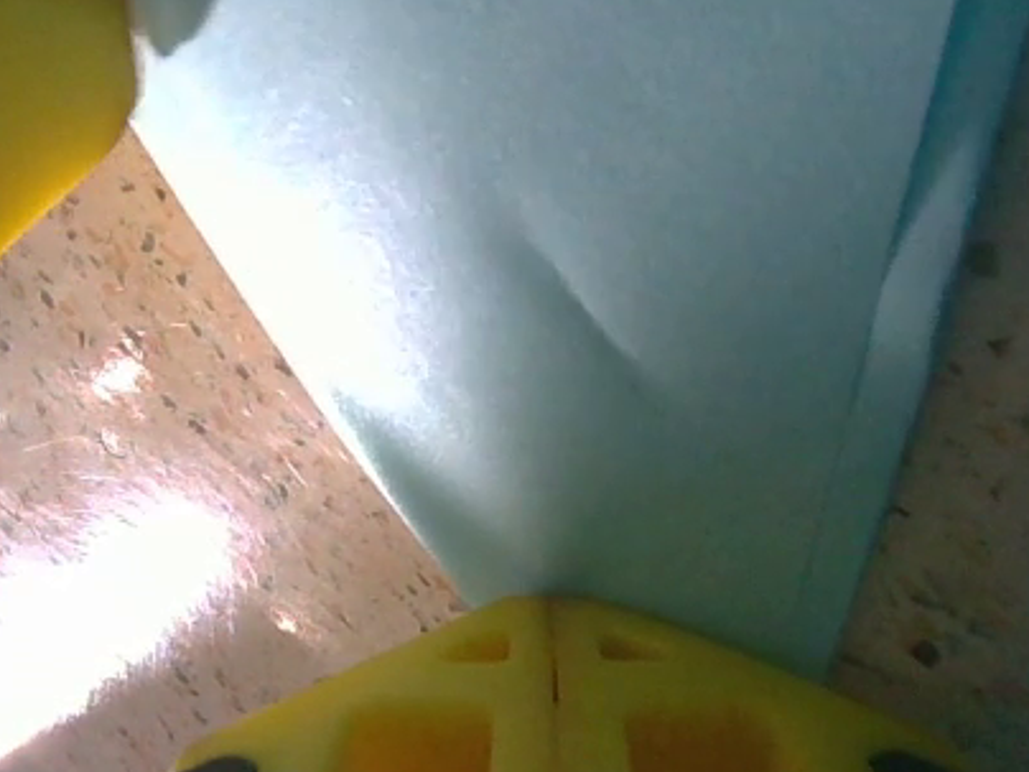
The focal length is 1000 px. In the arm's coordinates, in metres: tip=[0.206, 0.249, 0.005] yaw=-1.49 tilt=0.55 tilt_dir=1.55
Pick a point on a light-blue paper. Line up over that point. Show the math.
Light-blue paper: pixel (579, 115)
Where the gripper would land: (564, 646)
Offset right in the picture: about 0.004 m
Offset up in the picture: about 0.052 m
Picture right, in the arm's axes = (cos(yaw), sin(yaw)) = (cos(-1.49), sin(-1.49)) = (0.081, -0.997)
Picture up, in the arm's axes = (-sin(yaw), cos(yaw)) = (0.997, 0.081)
Move = offset right * picture right + offset up * picture up = 0.004 * (0.081, -0.997) + 0.052 * (0.997, 0.081) = (0.052, 0.000) m
Goal = tip + move = (0.206, 0.249) + (0.052, 0.000) = (0.258, 0.249) m
Length of the move = sqrt(0.052^2 + 0.000^2) = 0.052 m
Already lined up (within 0.02 m)? 0.052 >= 0.02, so no
